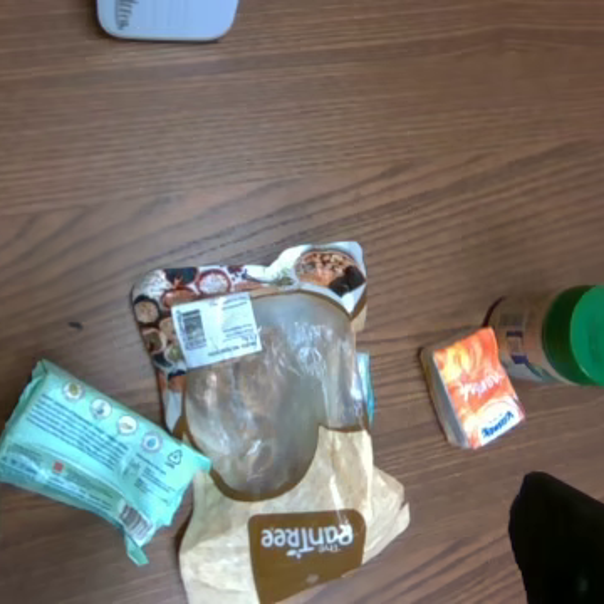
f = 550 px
<question>Determine how far the end effector tips are from the green packet seen at column 81, row 452.</question>
<answer>251 millimetres</answer>
<question>Does the round green lid lie on the left-hand or right-hand side of the gripper?</question>
<answer>Right</answer>
<question>Is the orange box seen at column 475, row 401 positioned to the left or right of the gripper in this frame?</question>
<answer>Right</answer>
<question>Depth reading at the orange box?</question>
<answer>382 millimetres</answer>
